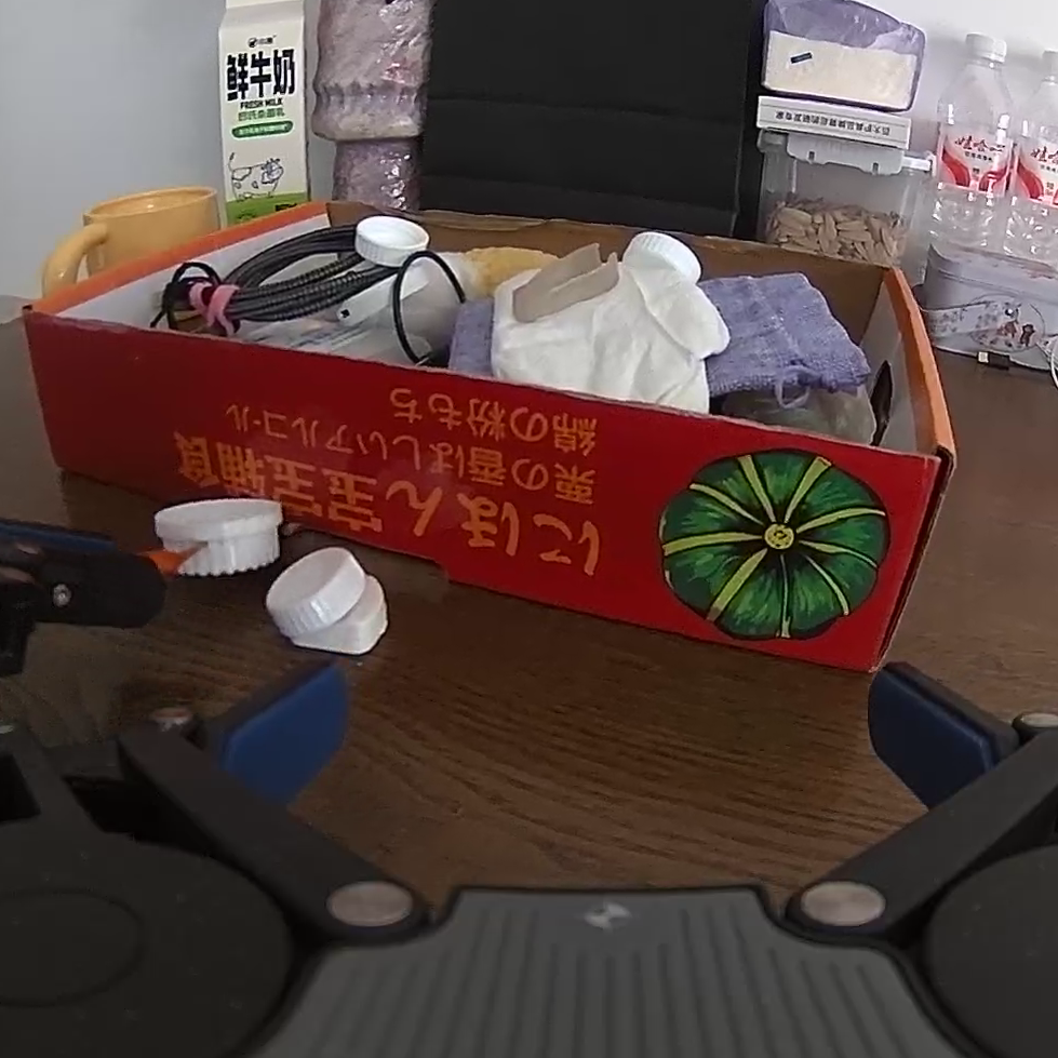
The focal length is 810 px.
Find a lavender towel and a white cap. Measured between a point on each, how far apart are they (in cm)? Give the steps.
Lavender towel: pixel (767, 310), depth ≈ 29.5 cm
White cap: pixel (653, 246), depth ≈ 29.3 cm
Difference in the image plane ≈ 4.9 cm
Depth difference = 29.5 − 29.3 = 0.2 cm
Distance = √(difference in the image plane² + depth difference²) = √(4.9² + 0.2²) = 4.9 cm
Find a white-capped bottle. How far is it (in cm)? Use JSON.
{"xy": [1049, 178], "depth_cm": 50.5}
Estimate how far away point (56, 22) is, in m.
0.784
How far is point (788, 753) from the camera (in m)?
0.192
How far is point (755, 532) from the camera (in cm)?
20.5
